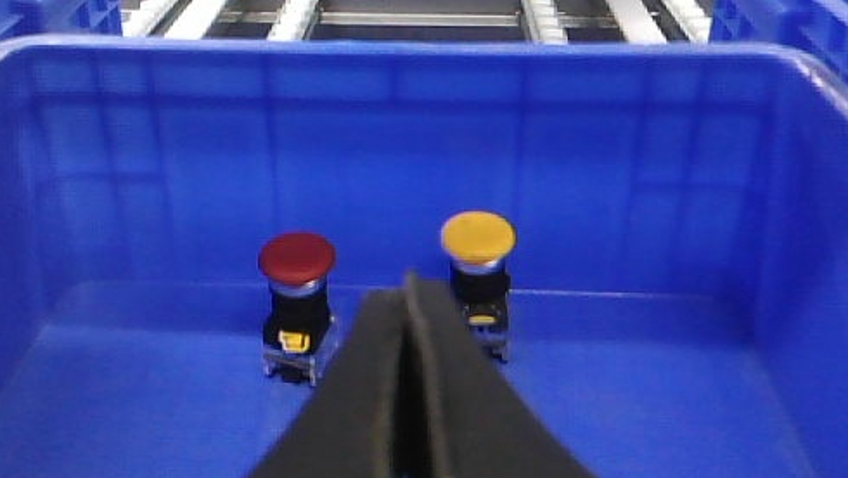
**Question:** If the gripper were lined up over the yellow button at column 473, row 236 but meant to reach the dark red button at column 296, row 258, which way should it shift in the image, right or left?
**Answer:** Left

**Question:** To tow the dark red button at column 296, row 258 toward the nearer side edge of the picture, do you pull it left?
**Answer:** Yes

